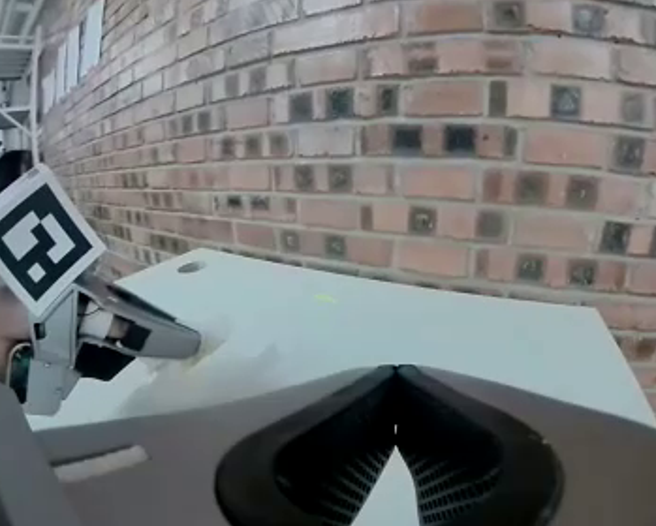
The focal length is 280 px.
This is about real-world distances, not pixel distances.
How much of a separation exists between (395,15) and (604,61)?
30.0cm

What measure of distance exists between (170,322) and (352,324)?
207 mm

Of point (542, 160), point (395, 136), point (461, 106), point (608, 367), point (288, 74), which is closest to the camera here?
point (608, 367)

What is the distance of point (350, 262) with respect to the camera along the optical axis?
1.615 ft

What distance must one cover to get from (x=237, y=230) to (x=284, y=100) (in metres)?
0.29

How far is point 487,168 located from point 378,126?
0.17m

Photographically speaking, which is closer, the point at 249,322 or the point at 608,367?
the point at 608,367

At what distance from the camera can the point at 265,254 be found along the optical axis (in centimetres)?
59.3

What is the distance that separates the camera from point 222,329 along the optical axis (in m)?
0.38

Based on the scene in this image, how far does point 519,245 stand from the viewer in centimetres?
33.6

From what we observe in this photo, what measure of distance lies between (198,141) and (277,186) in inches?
9.69

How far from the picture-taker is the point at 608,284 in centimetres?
28.2

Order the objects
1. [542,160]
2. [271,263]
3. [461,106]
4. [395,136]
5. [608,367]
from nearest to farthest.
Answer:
1. [608,367]
2. [542,160]
3. [461,106]
4. [395,136]
5. [271,263]

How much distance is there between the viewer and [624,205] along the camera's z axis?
0.781 feet

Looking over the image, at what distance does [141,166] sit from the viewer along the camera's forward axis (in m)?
0.75

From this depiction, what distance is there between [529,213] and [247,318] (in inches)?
16.30

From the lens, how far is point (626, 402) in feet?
0.52

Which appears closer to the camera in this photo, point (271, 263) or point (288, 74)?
point (288, 74)

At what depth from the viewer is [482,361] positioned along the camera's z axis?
0.26 meters

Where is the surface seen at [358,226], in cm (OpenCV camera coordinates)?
(4.8, -6.0, 46.0)

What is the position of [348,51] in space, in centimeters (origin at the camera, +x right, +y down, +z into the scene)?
(1.7, -32.1, 36.3)

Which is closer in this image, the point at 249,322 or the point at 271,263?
the point at 249,322

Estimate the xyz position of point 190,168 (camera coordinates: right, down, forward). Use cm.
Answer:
(-32.8, -21.2, 63.4)
